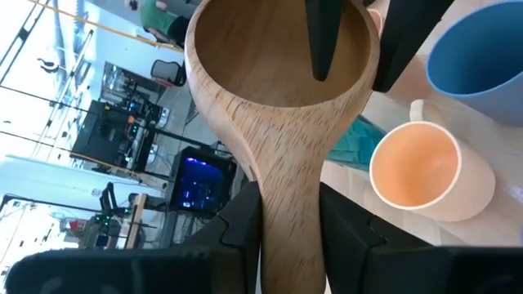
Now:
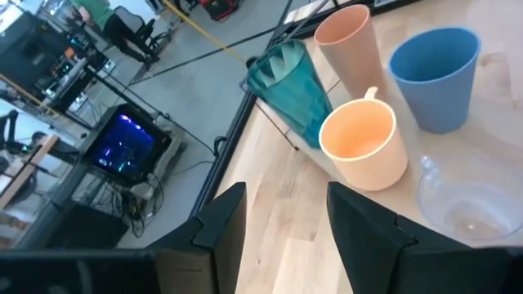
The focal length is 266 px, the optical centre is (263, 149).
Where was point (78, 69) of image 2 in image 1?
[141, 131]
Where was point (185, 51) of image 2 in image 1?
hidden
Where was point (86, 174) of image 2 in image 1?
[177, 218]
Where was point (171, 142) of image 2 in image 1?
[236, 166]
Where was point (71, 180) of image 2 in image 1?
[168, 227]
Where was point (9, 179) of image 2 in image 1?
[124, 239]
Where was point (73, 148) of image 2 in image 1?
[160, 199]
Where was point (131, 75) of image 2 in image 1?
[184, 115]
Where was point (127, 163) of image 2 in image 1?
[206, 198]
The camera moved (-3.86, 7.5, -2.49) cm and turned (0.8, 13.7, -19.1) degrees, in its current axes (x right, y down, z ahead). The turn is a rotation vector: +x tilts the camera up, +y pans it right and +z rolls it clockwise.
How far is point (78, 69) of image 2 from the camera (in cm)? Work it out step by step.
Match in image 1: (141, 131)
Lens distortion: small
Corrected for the turn = (141, 131) rotated by (-0.8, -13.7, 19.1) degrees = (69, 76)
Parallax in x = 69 - 78 = -9 px, too small to triangulate
Estimated depth ≈ 247.4 cm
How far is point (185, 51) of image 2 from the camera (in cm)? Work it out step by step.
Match in image 1: hidden, so can't triangulate
Estimated depth ≈ 405.5 cm
